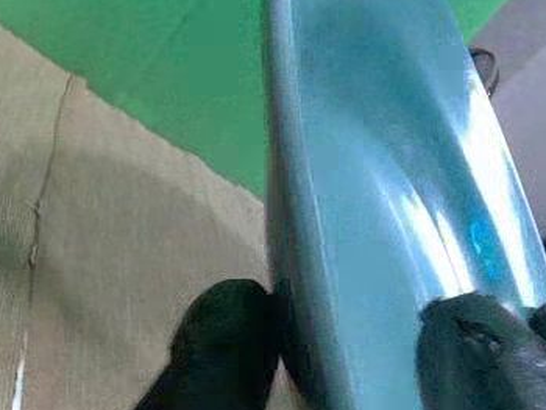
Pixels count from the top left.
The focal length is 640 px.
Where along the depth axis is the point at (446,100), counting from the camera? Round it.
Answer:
23cm.
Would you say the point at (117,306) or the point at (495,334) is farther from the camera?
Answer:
The point at (117,306).
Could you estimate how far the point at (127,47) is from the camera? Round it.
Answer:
43cm.
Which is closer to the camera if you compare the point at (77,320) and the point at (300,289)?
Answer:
The point at (300,289).
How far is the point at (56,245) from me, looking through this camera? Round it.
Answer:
28cm.
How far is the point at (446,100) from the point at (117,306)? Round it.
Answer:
16cm.
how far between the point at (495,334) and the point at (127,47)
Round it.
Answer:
39cm.
